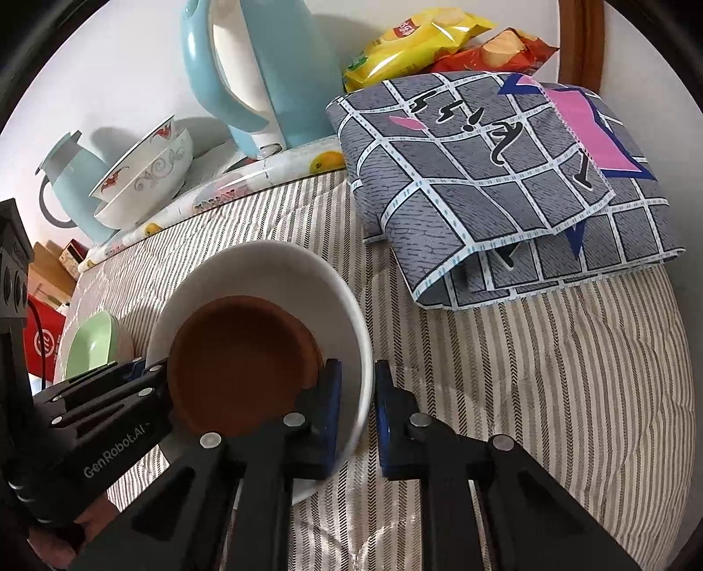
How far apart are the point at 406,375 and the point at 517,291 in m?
0.084

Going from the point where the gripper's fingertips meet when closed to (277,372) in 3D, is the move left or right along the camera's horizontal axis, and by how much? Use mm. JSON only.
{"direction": "left", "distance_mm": 37}

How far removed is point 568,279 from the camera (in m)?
0.139

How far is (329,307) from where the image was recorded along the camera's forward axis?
0.394ft

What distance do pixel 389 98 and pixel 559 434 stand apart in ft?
0.811

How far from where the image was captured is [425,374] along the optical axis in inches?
5.52

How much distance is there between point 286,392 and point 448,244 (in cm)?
9.5

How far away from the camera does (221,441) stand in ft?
0.208

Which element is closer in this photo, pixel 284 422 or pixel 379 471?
pixel 284 422

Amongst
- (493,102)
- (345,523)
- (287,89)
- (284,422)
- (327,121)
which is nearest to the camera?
(284,422)

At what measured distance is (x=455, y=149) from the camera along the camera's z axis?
14.6 cm

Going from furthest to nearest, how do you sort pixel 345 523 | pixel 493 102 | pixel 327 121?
pixel 327 121 → pixel 493 102 → pixel 345 523

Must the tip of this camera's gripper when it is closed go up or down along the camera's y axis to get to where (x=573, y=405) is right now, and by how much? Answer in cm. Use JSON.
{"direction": "down", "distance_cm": 2.4}

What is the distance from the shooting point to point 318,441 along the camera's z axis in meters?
0.071

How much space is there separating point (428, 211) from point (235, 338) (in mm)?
106

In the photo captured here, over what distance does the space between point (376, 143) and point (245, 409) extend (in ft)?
0.509

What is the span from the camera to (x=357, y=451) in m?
0.129

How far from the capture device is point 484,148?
14.7 centimetres

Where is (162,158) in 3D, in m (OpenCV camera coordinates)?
(-0.244, -0.176, 0.238)

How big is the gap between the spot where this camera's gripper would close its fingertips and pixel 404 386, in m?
0.028

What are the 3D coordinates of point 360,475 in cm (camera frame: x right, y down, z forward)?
(0.1, 9.4, 12.2)

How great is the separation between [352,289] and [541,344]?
0.123m

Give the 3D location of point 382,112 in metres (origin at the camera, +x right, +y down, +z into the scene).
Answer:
(0.017, -0.132, 0.157)

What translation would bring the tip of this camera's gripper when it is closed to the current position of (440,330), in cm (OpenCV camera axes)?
(4.5, -1.9, 1.8)

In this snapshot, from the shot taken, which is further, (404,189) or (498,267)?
(498,267)

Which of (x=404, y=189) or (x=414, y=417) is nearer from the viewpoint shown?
(x=414, y=417)

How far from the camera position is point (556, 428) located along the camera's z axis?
0.106 m
